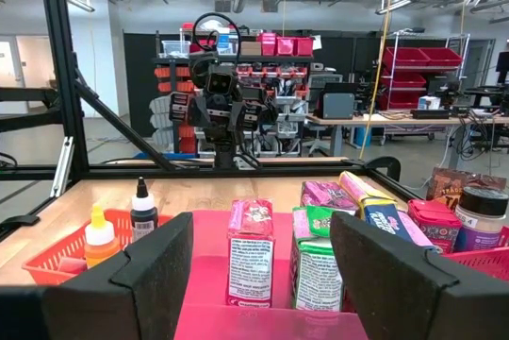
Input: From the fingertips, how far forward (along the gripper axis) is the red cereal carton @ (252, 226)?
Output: 13.1 cm
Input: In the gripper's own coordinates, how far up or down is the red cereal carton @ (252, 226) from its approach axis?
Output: down: 7.9 cm
